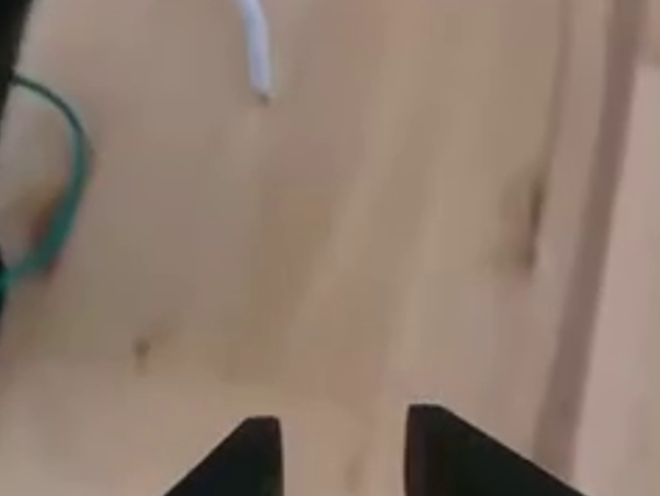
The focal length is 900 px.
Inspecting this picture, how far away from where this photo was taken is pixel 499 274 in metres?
0.219

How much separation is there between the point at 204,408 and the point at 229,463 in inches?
4.81

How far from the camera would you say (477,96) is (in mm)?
240

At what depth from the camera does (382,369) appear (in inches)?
8.24

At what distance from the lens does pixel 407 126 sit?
23.6cm

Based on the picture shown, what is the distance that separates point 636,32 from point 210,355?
14.0 centimetres

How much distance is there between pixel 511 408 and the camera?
205 mm

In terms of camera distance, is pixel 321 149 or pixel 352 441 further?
pixel 321 149

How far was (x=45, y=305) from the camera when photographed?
0.712 feet

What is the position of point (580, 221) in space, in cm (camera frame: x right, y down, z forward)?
(6.0, -0.6, 22.4)

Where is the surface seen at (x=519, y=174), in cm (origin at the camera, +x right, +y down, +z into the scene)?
(4.6, -1.8, 23.0)

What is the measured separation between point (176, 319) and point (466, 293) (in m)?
0.069

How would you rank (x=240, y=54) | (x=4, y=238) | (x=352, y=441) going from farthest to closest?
1. (x=240, y=54)
2. (x=4, y=238)
3. (x=352, y=441)

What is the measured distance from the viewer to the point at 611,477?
7.80 inches

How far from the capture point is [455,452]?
0.091 m

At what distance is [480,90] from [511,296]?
0.058 m

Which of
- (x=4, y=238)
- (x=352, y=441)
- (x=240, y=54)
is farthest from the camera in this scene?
(x=240, y=54)

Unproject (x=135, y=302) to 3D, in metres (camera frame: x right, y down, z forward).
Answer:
(-0.048, 0.013, 0.217)

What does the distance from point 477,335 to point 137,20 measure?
128mm

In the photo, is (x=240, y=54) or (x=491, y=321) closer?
(x=491, y=321)

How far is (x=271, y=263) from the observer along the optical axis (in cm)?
22.1

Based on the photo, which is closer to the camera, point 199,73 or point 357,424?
point 357,424

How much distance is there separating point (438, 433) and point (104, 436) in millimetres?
125
